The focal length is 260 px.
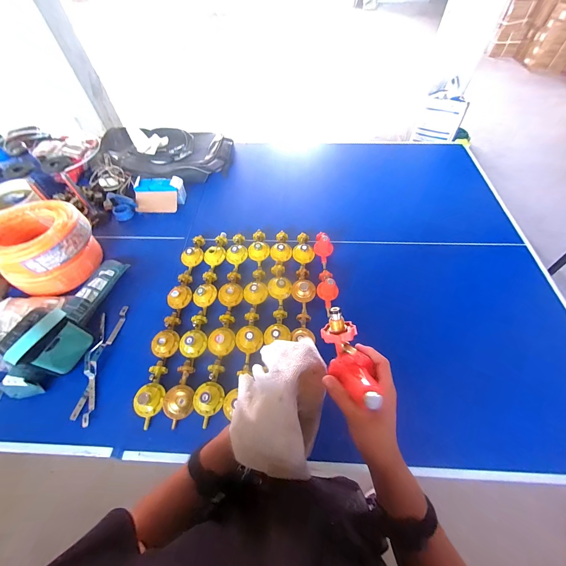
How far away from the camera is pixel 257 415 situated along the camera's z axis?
33.6 cm

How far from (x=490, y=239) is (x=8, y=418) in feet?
5.696

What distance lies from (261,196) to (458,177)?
1.038 metres

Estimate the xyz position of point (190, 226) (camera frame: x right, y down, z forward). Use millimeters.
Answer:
(-415, -254, 1178)

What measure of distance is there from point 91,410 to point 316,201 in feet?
3.691

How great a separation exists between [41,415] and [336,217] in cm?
119.7

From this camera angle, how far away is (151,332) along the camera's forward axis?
2.813 feet

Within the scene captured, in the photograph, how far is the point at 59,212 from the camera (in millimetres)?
890

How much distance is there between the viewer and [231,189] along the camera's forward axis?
1.275m

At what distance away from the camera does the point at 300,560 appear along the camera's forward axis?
1.125 feet

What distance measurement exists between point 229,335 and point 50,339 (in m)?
0.470

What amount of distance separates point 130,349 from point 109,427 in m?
0.216

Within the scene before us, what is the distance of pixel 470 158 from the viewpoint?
4.538 ft

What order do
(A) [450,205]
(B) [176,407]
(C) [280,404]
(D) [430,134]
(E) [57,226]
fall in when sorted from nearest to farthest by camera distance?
(C) [280,404], (B) [176,407], (E) [57,226], (A) [450,205], (D) [430,134]

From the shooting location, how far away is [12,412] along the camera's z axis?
0.732m

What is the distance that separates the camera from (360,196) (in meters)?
1.290

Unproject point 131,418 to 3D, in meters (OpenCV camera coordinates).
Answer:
(-0.424, 0.378, 0.733)

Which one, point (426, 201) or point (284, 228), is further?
point (426, 201)

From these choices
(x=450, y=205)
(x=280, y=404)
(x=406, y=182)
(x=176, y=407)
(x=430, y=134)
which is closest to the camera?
(x=280, y=404)

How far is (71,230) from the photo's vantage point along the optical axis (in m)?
0.869

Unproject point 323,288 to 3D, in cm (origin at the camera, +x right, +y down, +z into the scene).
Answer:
(13.6, 1.8, 87.7)

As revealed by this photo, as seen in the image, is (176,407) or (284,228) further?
(284,228)

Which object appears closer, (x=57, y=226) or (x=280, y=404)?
(x=280, y=404)
